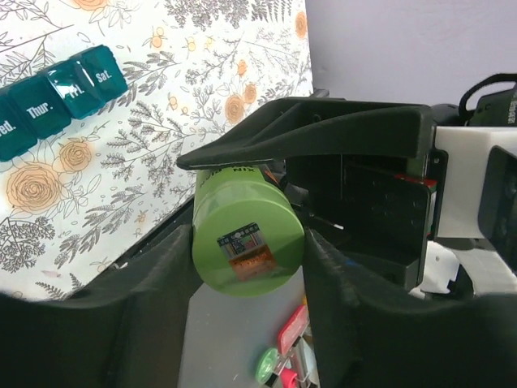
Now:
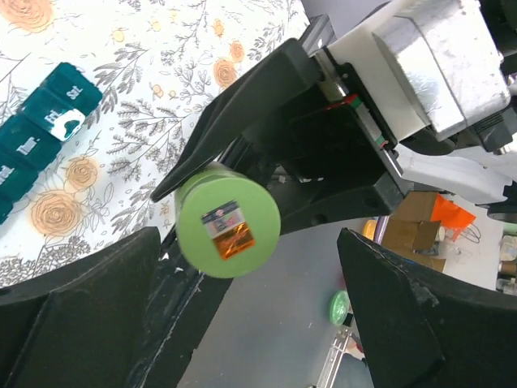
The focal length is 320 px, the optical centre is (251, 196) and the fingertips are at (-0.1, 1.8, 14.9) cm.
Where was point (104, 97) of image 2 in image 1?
[125, 91]
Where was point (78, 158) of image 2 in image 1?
[77, 139]
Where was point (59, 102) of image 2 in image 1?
[87, 80]
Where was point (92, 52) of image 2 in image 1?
[129, 46]
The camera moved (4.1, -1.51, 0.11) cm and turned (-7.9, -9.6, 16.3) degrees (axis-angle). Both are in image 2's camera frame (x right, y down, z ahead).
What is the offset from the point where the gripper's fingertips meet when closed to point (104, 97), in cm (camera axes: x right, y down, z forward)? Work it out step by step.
Match in image 1: (125, 91)
Lens distortion: small
Corrected for the turn = (125, 91) rotated by (7.9, 9.6, -16.3) degrees = (149, 81)
Disparity in x = 149 - 104 = 45 px
Pixels from centre = 149 - 251 = -102 px
Depth = (focal length * move right - pixels from centre * move ahead) / disparity = (320 * 4.1 - (-102) * 0.11) / 45 = (1312 - (-11.22)) / 45 = 1323.22 / 45 = 29.4 cm
Right of the camera: about -13.7 cm
Down from the camera: about -9.2 cm
Offset = (right, down, depth) - fingertips = (-13.7, -9.2, 29.4) - (-0.1, 1.8, 14.9) = (-13.6, -11.0, 14.5) cm
Between the fingers? no
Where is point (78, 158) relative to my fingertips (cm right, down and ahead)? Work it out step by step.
Match in image 1: (77, 139)
Lens distortion: small
Corrected for the turn = (77, 139) rotated by (7.9, 9.6, -16.3) degrees = (123, 141)
Disparity in x = 123 - 78 = 45 px
Pixels from centre = 123 - 251 = -128 px
Depth = (focal length * move right - pixels from centre * move ahead) / disparity = (320 * 4.1 - (-128) * 0.11) / 45 = (1312 - (-14.08)) / 45 = 1326.08 / 45 = 29.5 cm
Right of the camera: about -16.2 cm
Down from the camera: about -3.5 cm
Offset = (right, down, depth) - fingertips = (-16.2, -3.5, 29.5) - (-0.1, 1.8, 14.9) = (-16.1, -5.3, 14.6) cm
Between the fingers? no
